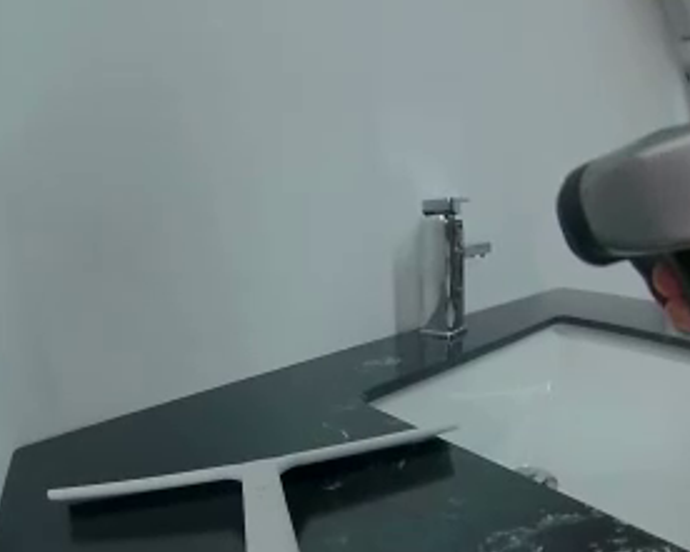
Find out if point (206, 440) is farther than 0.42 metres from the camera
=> no
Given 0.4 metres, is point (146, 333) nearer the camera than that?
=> yes
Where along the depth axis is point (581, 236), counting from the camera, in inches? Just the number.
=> 4.2
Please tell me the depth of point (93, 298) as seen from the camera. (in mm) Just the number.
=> 277
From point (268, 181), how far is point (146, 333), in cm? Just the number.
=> 18.7
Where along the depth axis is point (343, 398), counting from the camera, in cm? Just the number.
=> 30.5
